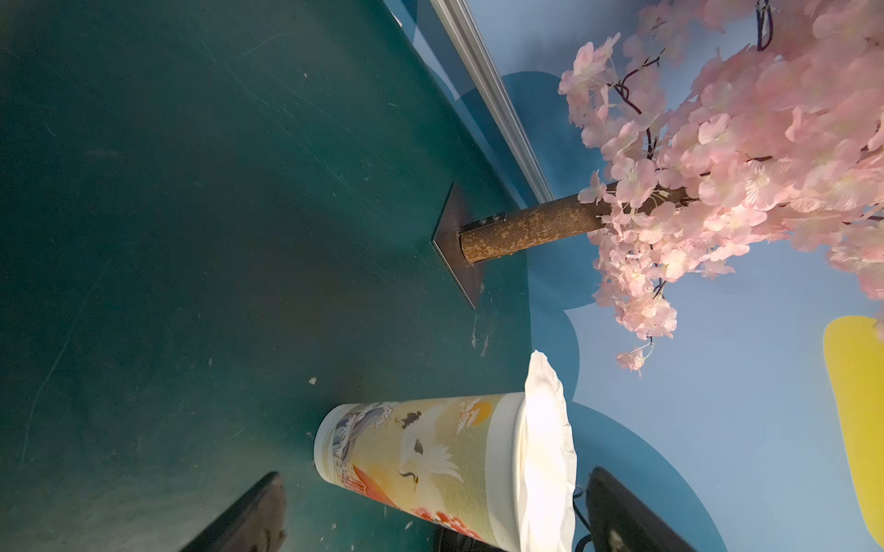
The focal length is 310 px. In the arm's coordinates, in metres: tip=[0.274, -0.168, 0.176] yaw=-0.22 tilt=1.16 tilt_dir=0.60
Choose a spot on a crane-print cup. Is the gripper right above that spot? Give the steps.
Crane-print cup: at (425, 457)
Spot straight below the gripper: (198, 424)
Offset right in the picture ≈ 0.074 m
Offset up in the picture ≈ -0.017 m
Picture right, in the arm's axes = (cos(yaw), sin(yaw)) = (cos(-0.22), sin(-0.22)) = (0.976, -0.218)
Picture up, in the arm's axes = (-sin(yaw), cos(yaw)) = (0.218, 0.976)
Move = offset right · picture right + offset up · picture up = 0.074 · (0.976, -0.218) + (-0.017) · (0.218, 0.976) = (0.069, -0.033) m
New position = tip + move = (0.274, -0.168) + (0.069, -0.033) = (0.343, -0.201) m
Distance to move = √(0.069² + (-0.033)²) = 0.076 m
Lined up (within 0.02 m)? 0.076 ≥ 0.02, so no
